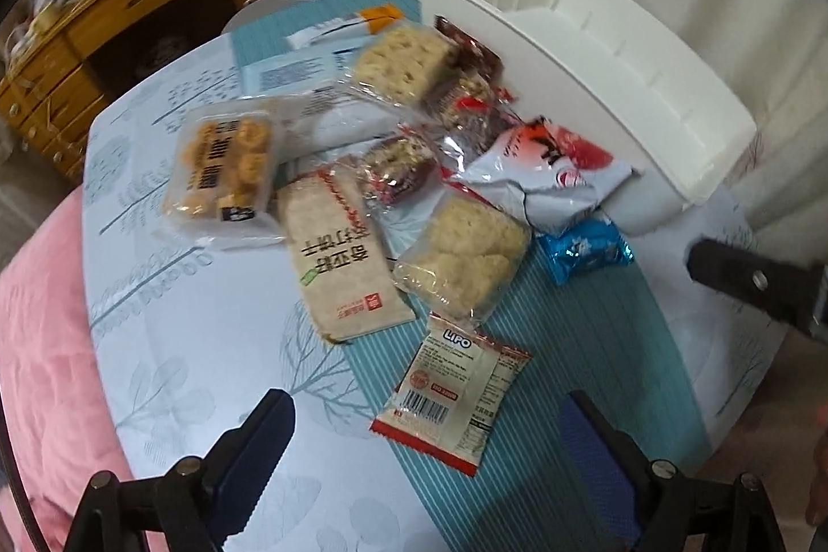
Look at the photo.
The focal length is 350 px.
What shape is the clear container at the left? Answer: Rectangular with rounded corners
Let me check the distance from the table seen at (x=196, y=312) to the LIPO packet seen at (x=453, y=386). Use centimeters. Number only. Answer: 18.7
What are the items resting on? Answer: They are on a table with a pale leaf-patterned cover and a teal stripe.
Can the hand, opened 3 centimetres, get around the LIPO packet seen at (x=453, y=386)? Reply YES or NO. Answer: NO
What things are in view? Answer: Packaged snacks, a clear plastic container, a white tray, a table, pink fabric, wooden drawers and black gripper fingers
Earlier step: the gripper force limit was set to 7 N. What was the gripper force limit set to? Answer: 7 N
